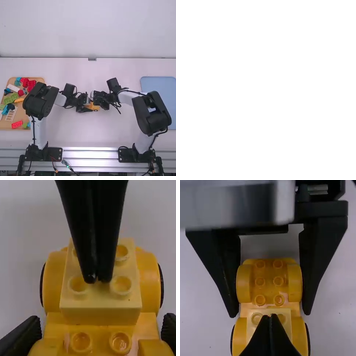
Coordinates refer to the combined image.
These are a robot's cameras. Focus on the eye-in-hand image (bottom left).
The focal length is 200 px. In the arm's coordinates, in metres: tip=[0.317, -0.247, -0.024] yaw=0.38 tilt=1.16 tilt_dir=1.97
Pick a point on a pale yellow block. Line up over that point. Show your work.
Pale yellow block: pixel (101, 301)
Spot straight below the gripper: (101, 325)
Error right in the image: about 0.001 m
Error up in the image: about -0.002 m
Image right, in the arm's axes = (cos(yaw), sin(yaw)) = (cos(0.38), sin(0.38)) = (0.929, 0.371)
Image up, in the arm's axes = (-sin(yaw), cos(yaw)) = (-0.371, 0.929)
Move = error right * image right + error up * image up = 0.001 * (0.929, 0.371) + (-0.002) * (-0.371, 0.929) = (0.002, -0.001) m
Target = tip + move = (0.317, -0.247) + (0.002, -0.001) = (0.319, -0.248) m
Length of the move = sqrt(0.002^2 + (-0.001)^2) = 0.002 m
Already lined up (within 0.02 m)? 0.002 < 0.02, so yes
